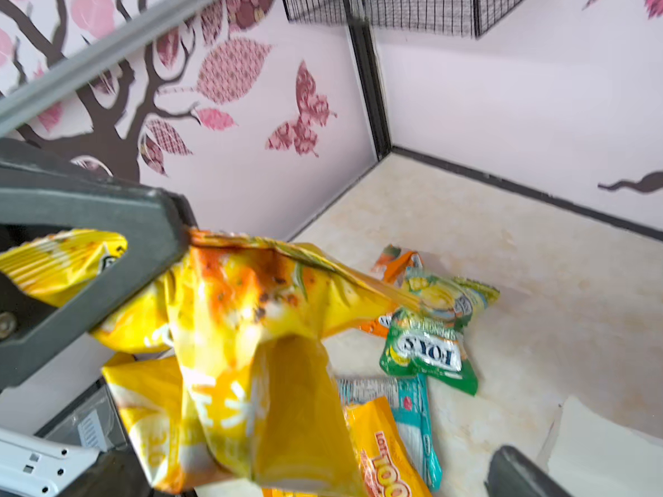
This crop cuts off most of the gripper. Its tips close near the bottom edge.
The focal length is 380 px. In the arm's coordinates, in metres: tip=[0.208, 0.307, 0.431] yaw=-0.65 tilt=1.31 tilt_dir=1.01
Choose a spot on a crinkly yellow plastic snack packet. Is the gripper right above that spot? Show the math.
Crinkly yellow plastic snack packet: pixel (238, 343)
Spot straight below the gripper: below the image
Error right in the image ≈ -0.011 m
Error up in the image ≈ 0.024 m
Image right, in the arm's axes = (cos(yaw), sin(yaw)) = (cos(-0.65), sin(-0.65)) = (0.796, -0.605)
Image up, in the arm's axes = (-sin(yaw), cos(yaw)) = (0.605, 0.796)
Move = error right * image right + error up * image up = -0.011 * (0.796, -0.605) + 0.024 * (0.605, 0.796) = (0.006, 0.026) m
Goal = tip + move = (0.208, 0.307) + (0.006, 0.026) = (0.214, 0.333) m
Length of the move = sqrt(0.006^2 + 0.026^2) = 0.027 m
Lined up (within 0.02 m)? 0.027 >= 0.02, so no
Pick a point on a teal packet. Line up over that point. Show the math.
Teal packet: pixel (418, 430)
Spot straight below the gripper: below the image
Error right in the image ≈ 0.021 m
Error up in the image ≈ 0.168 m
Image right, in the arm's axes = (cos(yaw), sin(yaw)) = (cos(-0.65), sin(-0.65)) = (0.796, -0.605)
Image up, in the arm's axes = (-sin(yaw), cos(yaw)) = (0.605, 0.796)
Move = error right * image right + error up * image up = 0.021 * (0.796, -0.605) + 0.168 * (0.605, 0.796) = (0.118, 0.121) m
Goal = tip + move = (0.208, 0.307) + (0.118, 0.121) = (0.326, 0.428) m
Length of the move = sqrt(0.118^2 + 0.121^2) = 0.169 m
Lined up to begin with (within 0.02 m)? 0.169 >= 0.02, so no
